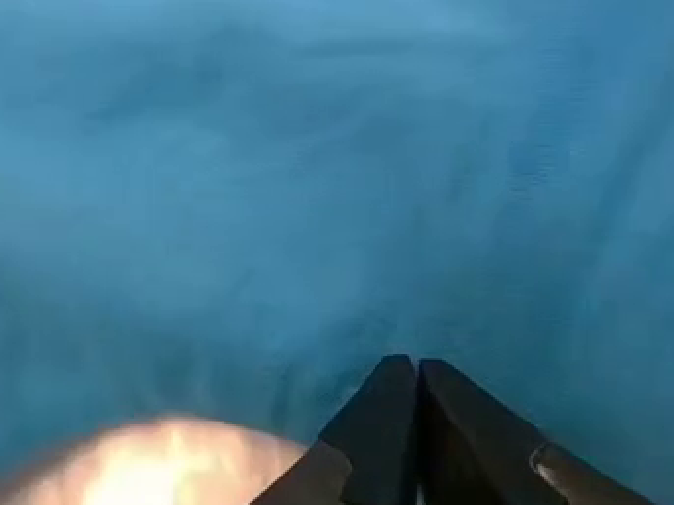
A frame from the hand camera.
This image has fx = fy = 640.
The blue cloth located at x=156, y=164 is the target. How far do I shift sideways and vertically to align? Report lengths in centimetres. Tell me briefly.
Shift 4.8 cm to the left and 3.5 cm up.
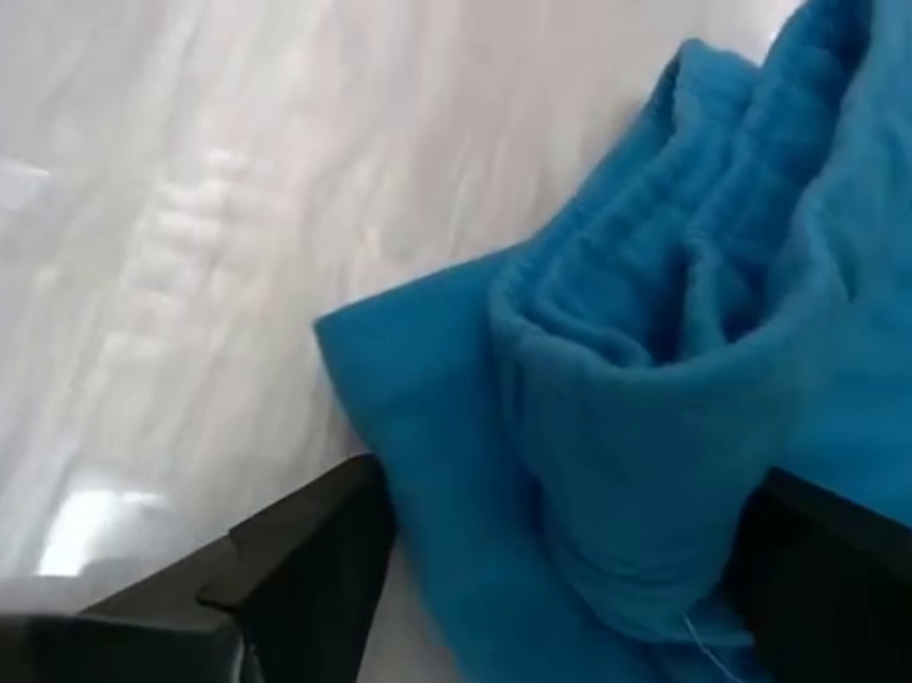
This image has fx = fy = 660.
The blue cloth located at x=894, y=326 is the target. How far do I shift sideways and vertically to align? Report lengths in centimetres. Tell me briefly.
Shift 6.2 cm to the right and 2.3 cm up.
